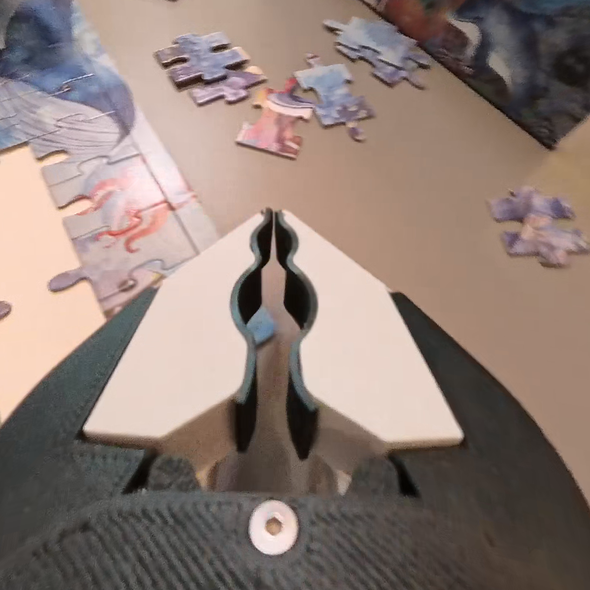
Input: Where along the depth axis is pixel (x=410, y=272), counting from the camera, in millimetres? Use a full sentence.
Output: From where the picture was taken, pixel (x=410, y=272) is about 195 mm away.
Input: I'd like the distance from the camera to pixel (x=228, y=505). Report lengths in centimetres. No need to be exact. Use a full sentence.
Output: Pixel (x=228, y=505) appears at a camera distance of 6 cm.
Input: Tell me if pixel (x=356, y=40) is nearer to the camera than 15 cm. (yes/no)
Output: No.
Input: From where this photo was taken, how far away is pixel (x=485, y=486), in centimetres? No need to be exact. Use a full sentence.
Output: The distance from the camera to pixel (x=485, y=486) is 6 cm.
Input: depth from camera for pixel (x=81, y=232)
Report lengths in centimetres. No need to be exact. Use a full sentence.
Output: Along the camera's viewing axis, pixel (x=81, y=232) is 18 cm out.
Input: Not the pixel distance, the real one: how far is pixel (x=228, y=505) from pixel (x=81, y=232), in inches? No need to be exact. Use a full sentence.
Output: Pixel (x=228, y=505) and pixel (x=81, y=232) are 7 in apart.
